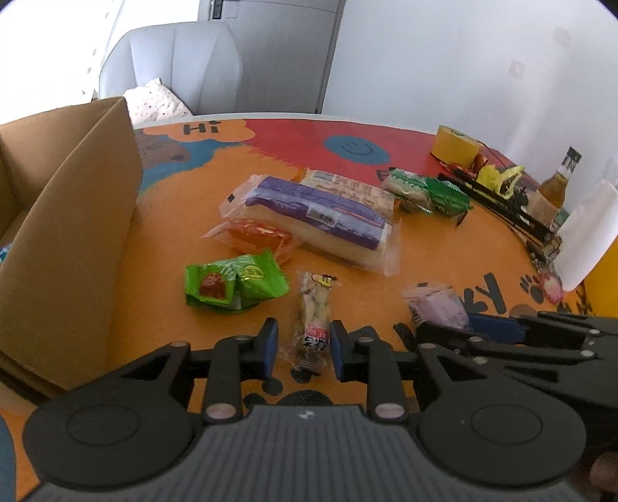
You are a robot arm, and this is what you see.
**Given that the bottle at pixel 548,199 won't move, must the green packet at pixel 236,283 go left or right to reach it?
A: right
B: left**
A

**to bring the cardboard box at pixel 69,164 to the bottle at pixel 548,199, closer to camera or farther from camera?
A: farther
B: closer**
A

**In this gripper camera view, is the green packet at pixel 236,283 too wide to fit between fingers that open to 5.7 cm?
A: Yes
B: No**
B

**relative to the green packet at pixel 236,283, is the cardboard box at pixel 69,164 left or right in the picture?
A: right
B: left**
B

**To be placed on the green packet at pixel 236,283, does the cardboard box at pixel 69,164 have to go down or up in the frame?
A: down
B: up**
A

**When the cardboard box at pixel 69,164 is the comparison point, does the green packet at pixel 236,283 sit closer to the camera or farther from it?
A: closer
B: farther**
B

**What vertical direction in the picture is the bottle at pixel 548,199 from the green packet at pixel 236,283, up or down?
A: down
B: up**
B

